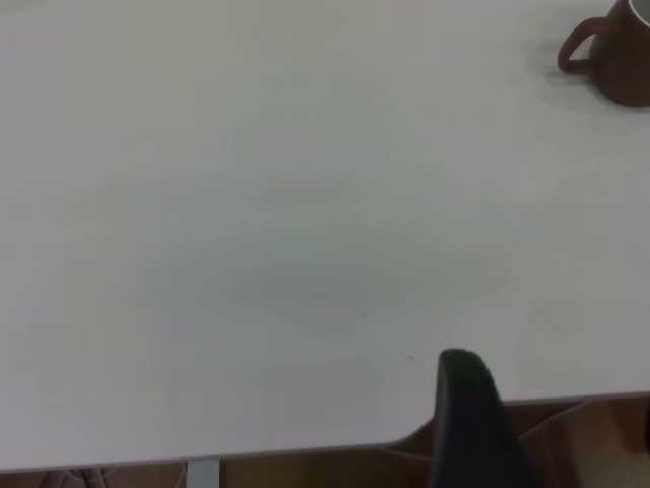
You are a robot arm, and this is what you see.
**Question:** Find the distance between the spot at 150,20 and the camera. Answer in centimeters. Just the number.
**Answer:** 58.1

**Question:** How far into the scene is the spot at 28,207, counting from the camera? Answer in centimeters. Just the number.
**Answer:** 49.6

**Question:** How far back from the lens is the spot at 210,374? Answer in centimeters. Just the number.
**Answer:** 43.9

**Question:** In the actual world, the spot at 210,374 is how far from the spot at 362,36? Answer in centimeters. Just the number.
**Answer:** 33.5

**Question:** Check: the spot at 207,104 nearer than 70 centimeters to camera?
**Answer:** yes

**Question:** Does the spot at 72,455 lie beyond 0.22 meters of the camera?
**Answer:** yes

